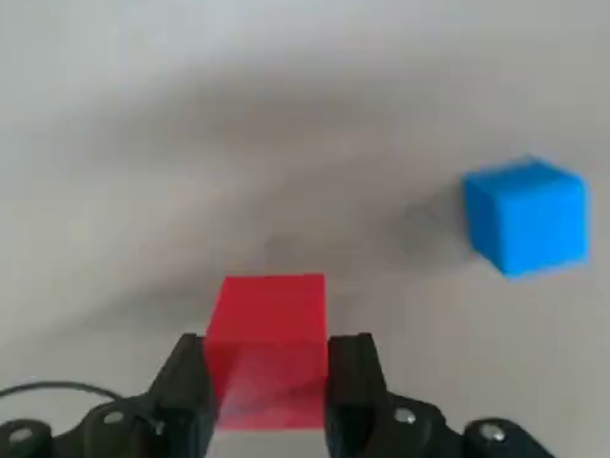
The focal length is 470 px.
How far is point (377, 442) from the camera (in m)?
0.091
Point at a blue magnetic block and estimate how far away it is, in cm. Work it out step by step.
Position in the image: (525, 215)
Endpoints: (466, 229), (587, 203)
Apparent span = √((587 - 466)² + (229 - 203)²) = 124 px
True span ≈ 5.1 cm
Depth = focal length · true span / apparent span = 470 · 5.1 / 124 = 19.3 cm
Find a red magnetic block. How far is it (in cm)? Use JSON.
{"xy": [269, 346], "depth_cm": 11.8}
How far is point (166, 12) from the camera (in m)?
0.176
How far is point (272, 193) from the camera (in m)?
0.203
